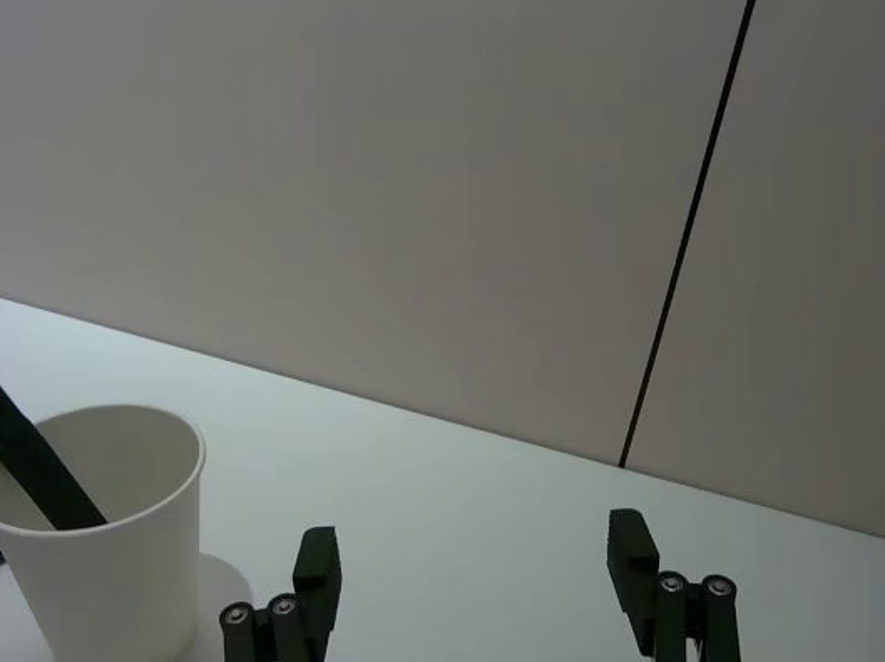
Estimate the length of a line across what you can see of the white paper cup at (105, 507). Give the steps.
True size ≈ 12.6 cm
Edges: (55, 416), (183, 647)
Apparent size = √((183 − 55)² + (647 − 416)²) = 264 px
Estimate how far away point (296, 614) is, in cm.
14.8
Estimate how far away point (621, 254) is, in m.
0.425
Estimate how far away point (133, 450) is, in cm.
31.7
